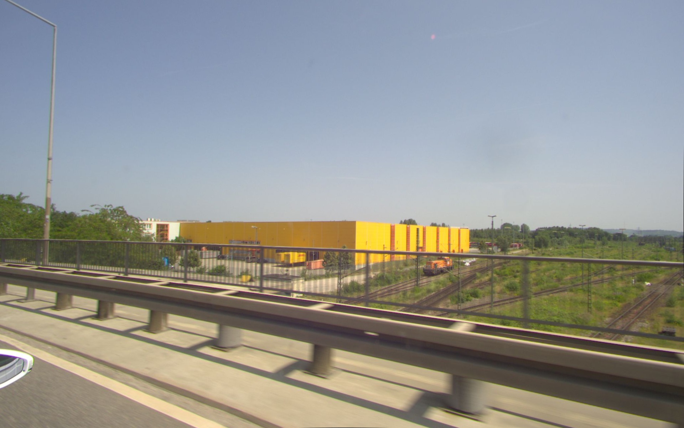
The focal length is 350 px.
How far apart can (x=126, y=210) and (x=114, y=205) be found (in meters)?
1.74

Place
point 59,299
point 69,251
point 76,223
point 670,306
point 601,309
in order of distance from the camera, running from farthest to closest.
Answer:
point 670,306 → point 601,309 → point 76,223 → point 69,251 → point 59,299

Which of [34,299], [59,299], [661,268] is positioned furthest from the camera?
[34,299]

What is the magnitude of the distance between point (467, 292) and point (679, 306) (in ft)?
102

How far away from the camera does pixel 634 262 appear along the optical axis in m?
4.22

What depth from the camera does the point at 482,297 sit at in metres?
58.8

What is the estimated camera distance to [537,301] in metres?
49.4

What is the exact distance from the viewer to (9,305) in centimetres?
622

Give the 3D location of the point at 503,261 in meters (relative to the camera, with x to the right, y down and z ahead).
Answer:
(2.28, 0.56, 4.95)

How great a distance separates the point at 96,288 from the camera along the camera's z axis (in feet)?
16.4

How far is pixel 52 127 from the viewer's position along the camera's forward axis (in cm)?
1247

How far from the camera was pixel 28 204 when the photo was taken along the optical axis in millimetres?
45096

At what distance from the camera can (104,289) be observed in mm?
4895

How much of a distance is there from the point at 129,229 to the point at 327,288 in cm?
3348

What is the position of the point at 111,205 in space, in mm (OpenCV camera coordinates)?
(-31623, -2004, 47866)

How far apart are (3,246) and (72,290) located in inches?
462

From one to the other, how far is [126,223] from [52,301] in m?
46.1

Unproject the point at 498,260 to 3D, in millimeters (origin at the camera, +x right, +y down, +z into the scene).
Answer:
(2249, 553, 5043)

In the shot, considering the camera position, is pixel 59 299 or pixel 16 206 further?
pixel 16 206

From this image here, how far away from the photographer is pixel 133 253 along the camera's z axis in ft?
31.7

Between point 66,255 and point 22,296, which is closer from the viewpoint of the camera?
point 22,296

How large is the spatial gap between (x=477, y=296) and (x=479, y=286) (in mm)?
14657

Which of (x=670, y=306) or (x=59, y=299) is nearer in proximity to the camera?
(x=59, y=299)
